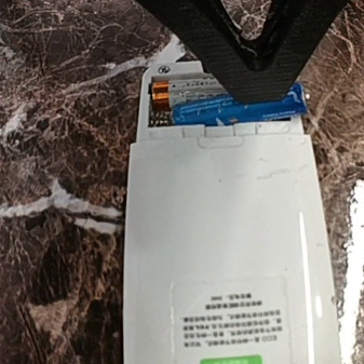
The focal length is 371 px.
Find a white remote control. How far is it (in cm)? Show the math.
Pixel: (218, 252)
Edge pixels: (124, 259), (329, 259)
Apparent size = 329 - 124 = 205 px
True size ≈ 5.3 cm
Depth = focal length * true size / apparent size = 371 * 5.3 / 205 = 9.6 cm
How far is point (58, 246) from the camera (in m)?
0.11
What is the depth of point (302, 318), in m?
0.09
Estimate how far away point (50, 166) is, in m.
0.12
